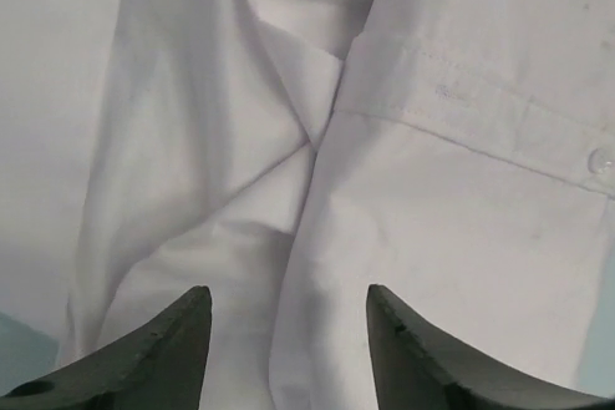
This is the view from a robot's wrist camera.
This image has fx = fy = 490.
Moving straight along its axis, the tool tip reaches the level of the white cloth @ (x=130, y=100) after 48 millimetres.
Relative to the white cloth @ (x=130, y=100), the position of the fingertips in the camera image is lower.
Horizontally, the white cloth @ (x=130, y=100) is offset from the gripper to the left.
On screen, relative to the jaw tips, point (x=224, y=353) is lower.
